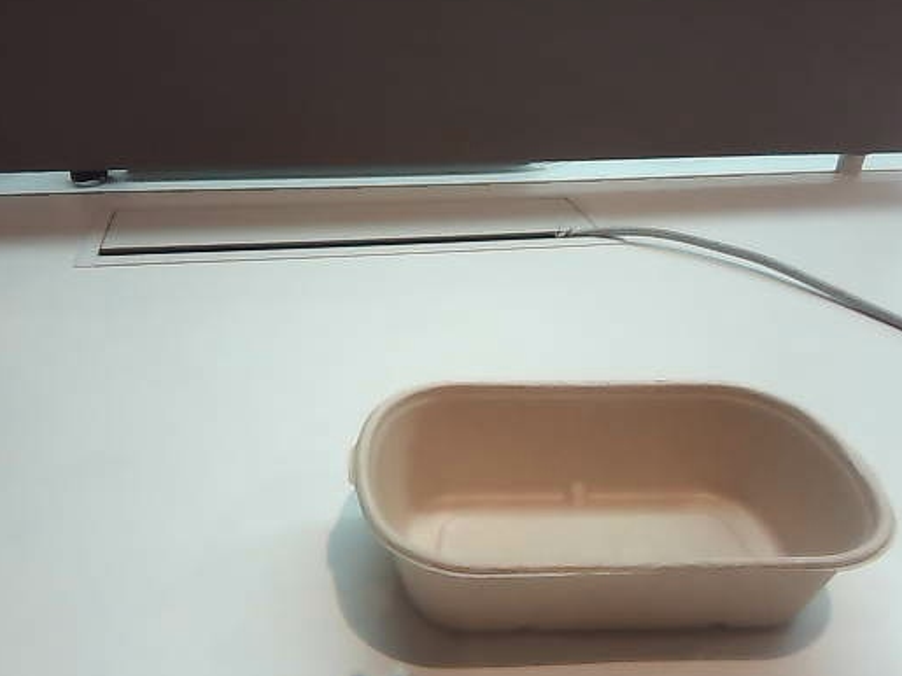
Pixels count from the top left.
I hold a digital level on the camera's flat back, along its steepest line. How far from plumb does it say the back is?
roughly 28°
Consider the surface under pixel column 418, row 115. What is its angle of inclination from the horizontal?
roughly 84°
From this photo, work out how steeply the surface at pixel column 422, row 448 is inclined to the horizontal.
roughly 77°
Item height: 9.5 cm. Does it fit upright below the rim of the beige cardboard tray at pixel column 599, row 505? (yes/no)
no
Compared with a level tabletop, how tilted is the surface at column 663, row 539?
roughly 1°
